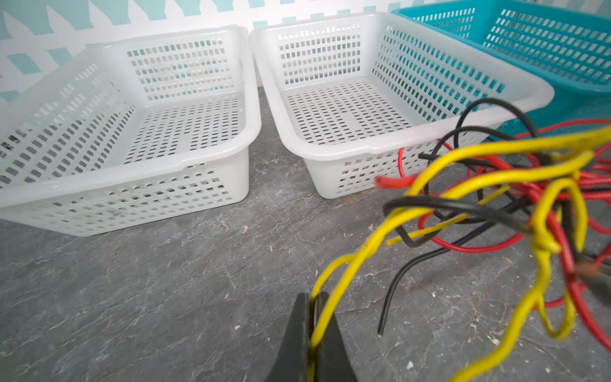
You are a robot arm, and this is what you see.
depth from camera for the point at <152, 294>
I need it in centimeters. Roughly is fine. About 20 centimeters.
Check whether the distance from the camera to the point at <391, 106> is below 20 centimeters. No
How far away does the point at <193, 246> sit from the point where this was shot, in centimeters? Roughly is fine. Roughly 23 centimeters from the viewpoint.
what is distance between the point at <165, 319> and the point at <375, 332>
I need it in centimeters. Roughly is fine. They're about 18 centimeters apart.
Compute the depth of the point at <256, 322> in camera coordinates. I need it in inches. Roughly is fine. Somewhere near 7 inches.
